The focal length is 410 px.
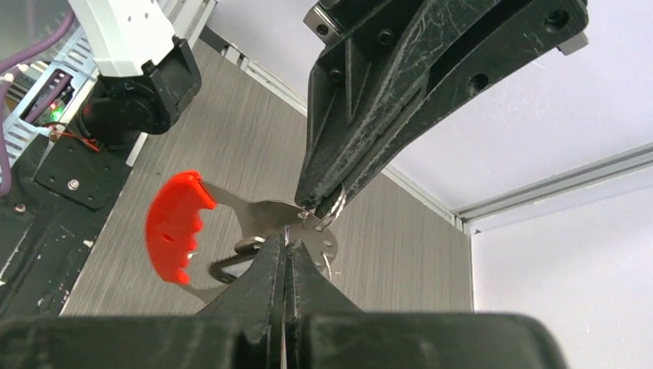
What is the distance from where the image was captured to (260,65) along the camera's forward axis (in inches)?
28.35

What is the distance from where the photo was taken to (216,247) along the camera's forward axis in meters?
0.499

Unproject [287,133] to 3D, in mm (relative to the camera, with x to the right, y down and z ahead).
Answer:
(-64, -83, 666)

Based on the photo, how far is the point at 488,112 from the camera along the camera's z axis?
0.763 meters

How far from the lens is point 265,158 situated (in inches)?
24.05

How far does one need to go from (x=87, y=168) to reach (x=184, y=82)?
0.483 feet

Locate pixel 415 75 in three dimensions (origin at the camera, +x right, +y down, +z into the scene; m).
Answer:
(0.033, -0.041, 0.158)

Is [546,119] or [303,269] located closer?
[303,269]

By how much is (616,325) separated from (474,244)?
316mm

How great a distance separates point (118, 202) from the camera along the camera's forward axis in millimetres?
434

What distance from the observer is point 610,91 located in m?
0.694

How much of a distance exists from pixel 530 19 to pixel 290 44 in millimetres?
591

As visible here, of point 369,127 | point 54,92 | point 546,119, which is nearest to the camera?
point 369,127

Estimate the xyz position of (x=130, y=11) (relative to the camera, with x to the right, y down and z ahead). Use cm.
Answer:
(-15.9, -14.0, 32.2)

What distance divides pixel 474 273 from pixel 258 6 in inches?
27.48

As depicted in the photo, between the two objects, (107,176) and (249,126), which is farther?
(249,126)

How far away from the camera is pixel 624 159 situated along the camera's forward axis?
0.795 m

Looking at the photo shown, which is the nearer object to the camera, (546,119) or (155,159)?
(155,159)

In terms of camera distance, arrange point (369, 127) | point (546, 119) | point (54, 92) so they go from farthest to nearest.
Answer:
point (546, 119) > point (54, 92) > point (369, 127)

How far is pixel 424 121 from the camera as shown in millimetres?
167

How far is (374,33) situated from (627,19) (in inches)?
23.39

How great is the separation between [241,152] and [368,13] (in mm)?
419

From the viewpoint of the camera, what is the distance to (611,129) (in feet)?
2.485
